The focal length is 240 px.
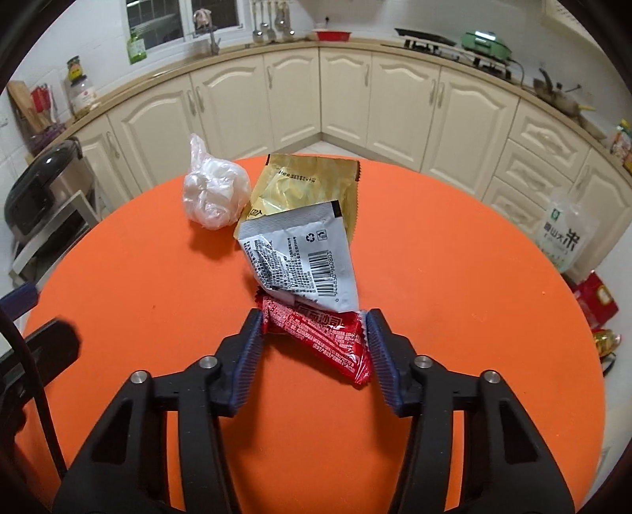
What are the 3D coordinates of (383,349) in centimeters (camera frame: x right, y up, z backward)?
(2.7, -3.6, -8.7)

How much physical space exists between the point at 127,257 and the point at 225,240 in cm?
9.5

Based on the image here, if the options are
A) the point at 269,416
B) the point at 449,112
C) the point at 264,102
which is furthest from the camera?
the point at 264,102

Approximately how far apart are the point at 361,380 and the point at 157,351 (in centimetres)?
11.8

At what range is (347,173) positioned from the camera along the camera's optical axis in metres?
0.12

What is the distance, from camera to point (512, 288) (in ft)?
0.44

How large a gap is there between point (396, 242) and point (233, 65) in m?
1.30

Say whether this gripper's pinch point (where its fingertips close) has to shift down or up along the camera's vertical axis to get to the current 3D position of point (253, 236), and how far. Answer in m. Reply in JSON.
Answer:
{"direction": "up", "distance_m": 0.046}

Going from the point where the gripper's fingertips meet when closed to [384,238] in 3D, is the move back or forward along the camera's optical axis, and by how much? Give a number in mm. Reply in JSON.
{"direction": "forward", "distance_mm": 39}

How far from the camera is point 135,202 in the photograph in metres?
0.21

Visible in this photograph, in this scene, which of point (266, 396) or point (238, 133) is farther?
point (238, 133)

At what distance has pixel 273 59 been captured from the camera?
103.5 cm

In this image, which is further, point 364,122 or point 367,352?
point 364,122

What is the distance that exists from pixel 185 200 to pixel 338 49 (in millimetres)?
1540

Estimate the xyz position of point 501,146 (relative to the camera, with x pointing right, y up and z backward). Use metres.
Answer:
(0.895, 0.519, -0.818)

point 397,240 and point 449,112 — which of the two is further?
point 449,112

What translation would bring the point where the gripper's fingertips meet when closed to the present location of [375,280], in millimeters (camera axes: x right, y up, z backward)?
(37, 22, -17)

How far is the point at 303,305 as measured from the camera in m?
0.12

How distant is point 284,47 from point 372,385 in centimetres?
157.3

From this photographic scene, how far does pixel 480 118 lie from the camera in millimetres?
813

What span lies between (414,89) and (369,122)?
0.39 m

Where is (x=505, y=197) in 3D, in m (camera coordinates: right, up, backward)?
(0.992, 0.305, -0.951)

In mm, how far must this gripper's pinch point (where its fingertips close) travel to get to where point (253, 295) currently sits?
41

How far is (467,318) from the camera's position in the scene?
0.13 m

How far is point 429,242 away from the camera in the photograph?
164mm

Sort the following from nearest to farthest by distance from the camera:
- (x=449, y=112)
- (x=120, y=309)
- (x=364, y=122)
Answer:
(x=120, y=309), (x=449, y=112), (x=364, y=122)

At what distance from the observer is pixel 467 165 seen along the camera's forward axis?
1032 millimetres
